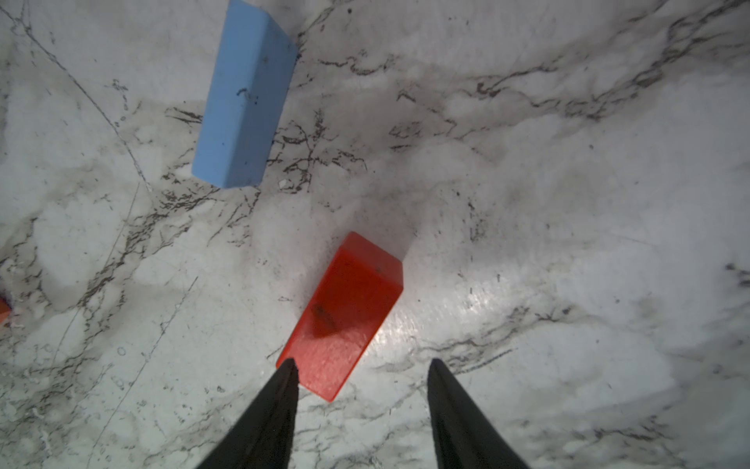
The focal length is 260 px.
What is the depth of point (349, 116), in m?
0.12
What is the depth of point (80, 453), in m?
0.18
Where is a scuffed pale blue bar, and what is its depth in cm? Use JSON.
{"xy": [243, 101], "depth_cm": 9.4}
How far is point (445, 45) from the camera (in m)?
0.11
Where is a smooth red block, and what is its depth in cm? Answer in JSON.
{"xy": [348, 312], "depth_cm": 10.3}
